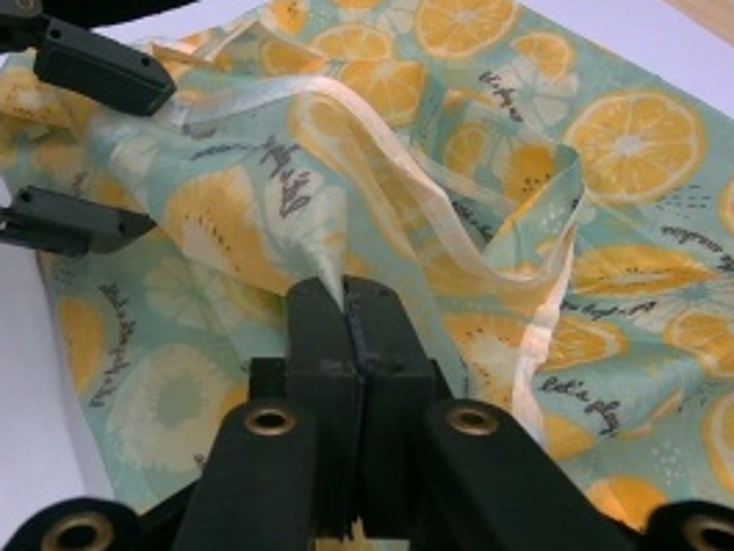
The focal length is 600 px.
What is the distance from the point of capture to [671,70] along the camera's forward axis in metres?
0.367

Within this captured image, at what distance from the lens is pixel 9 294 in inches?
9.23

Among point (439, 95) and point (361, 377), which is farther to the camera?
point (439, 95)

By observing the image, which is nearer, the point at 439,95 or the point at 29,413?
the point at 29,413

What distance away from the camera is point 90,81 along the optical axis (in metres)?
0.195

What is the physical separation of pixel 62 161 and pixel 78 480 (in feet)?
0.451

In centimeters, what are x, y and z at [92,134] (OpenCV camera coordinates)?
(-9.9, -5.1, 20.7)

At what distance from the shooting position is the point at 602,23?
390 millimetres

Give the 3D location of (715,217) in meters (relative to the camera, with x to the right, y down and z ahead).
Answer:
(0.123, -0.021, 0.234)

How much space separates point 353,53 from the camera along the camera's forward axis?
12.48 inches

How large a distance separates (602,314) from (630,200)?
5.6cm

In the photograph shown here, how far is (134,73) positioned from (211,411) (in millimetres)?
116

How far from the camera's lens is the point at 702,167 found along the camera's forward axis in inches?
9.60

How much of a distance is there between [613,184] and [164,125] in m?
0.176

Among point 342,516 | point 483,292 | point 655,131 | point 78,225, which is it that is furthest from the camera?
point 655,131

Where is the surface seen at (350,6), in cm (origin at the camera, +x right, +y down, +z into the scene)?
(-1.0, -14.8, 33.5)

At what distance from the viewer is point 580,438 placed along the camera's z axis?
0.616 feet

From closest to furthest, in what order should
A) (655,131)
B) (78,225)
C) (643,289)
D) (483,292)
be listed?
(78,225) → (483,292) → (643,289) → (655,131)

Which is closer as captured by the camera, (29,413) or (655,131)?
(29,413)

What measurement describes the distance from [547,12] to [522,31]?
4.24 inches

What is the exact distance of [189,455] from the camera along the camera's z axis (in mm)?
187

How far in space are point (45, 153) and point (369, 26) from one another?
18.1 centimetres

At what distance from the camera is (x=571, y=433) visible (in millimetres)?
187
